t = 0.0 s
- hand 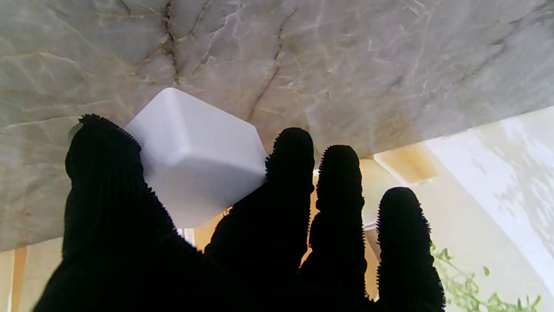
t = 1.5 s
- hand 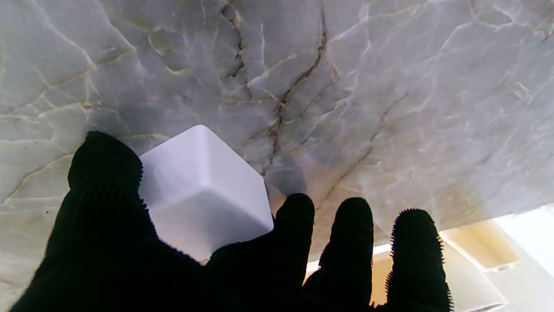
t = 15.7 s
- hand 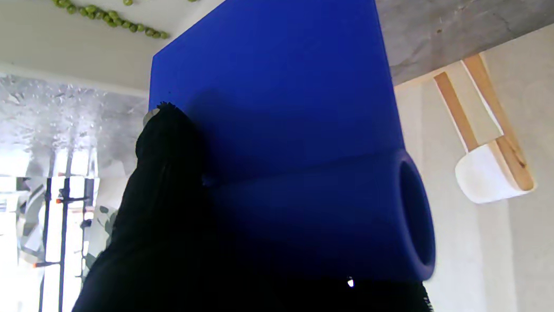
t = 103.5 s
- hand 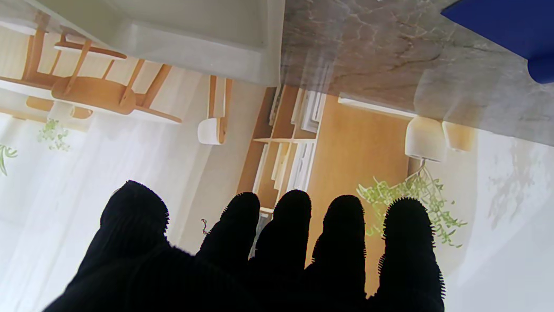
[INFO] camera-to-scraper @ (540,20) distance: 18 cm
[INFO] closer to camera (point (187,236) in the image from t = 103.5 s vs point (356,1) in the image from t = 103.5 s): Point (356,1) in the image from t = 103.5 s
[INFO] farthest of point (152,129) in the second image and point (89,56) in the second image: Point (152,129) in the second image
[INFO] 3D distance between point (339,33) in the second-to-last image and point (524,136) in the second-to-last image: 24 cm
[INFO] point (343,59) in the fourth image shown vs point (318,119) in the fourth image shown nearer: Point (343,59) in the fourth image shown
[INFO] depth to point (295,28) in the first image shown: 14 cm
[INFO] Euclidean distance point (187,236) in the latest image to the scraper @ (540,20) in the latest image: 47 cm
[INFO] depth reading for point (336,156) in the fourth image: 51 cm
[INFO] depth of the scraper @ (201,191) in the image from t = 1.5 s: 10 cm
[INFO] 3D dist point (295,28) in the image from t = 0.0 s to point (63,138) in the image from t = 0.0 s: 15 cm
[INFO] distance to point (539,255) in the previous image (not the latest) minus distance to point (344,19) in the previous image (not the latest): 13 cm
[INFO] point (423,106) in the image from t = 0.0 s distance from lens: 26 cm
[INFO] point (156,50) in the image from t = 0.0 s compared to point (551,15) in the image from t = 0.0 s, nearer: Point (156,50) in the image from t = 0.0 s
